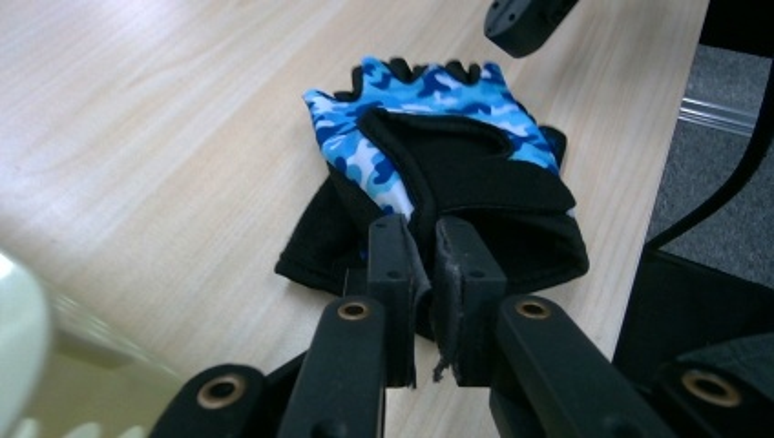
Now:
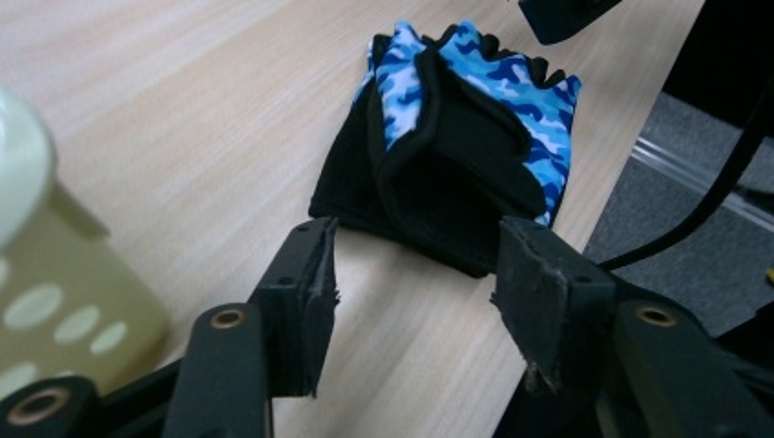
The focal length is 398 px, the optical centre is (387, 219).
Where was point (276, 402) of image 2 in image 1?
out of view
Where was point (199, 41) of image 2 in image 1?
[209, 122]
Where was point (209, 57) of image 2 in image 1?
[219, 136]
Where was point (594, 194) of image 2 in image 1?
[635, 191]
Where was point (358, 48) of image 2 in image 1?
hidden
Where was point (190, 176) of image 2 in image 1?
[218, 258]
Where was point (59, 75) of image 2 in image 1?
[91, 185]
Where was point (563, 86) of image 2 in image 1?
moved
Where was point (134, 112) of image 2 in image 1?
[159, 205]
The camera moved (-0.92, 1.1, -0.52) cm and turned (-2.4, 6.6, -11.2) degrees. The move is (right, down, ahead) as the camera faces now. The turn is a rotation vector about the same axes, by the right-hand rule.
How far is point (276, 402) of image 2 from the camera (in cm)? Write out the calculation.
Same point in image 1: out of view, so can't triangulate
Estimated depth ≈ 11.9 cm
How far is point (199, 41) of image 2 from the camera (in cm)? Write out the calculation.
Same point in image 1: (209, 122)
Lens distortion: small
Without the rotation = (209, 122) rotated by (2.4, -6.6, 11.2) degrees = (174, 58)
Shift in x = 174 - 199 = -25 px
Pixels from centre = 174 - 387 = -213 px
Depth = (focal length · move right - pixels from centre · move ahead) / shift = (398 · (-0.92) - (-213) · (-0.52)) / (-25) = (-366.16 - 110.76) / (-25) = -476.92 / (-25) = 19.1 cm
